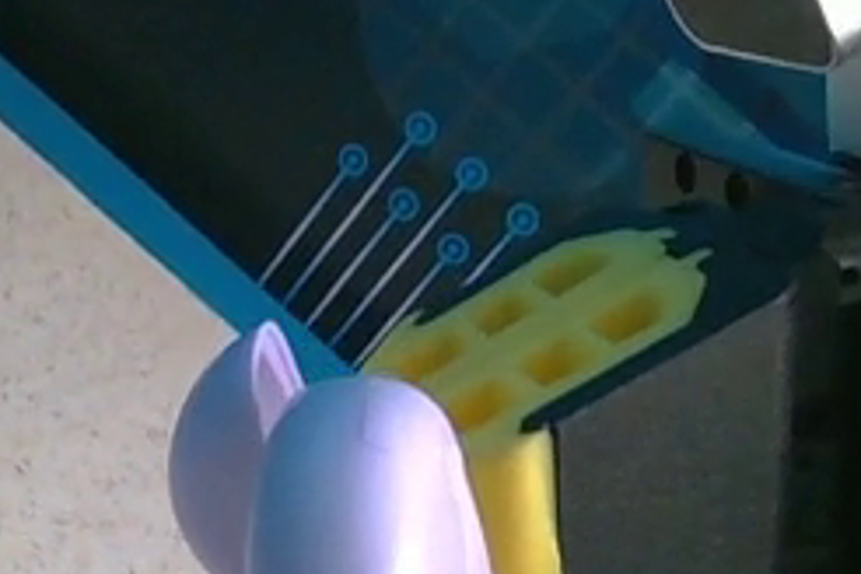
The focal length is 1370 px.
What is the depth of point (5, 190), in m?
0.699
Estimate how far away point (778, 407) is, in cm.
17.0
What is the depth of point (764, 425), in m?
0.171
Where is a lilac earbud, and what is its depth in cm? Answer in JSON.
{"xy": [253, 379], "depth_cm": 16.1}
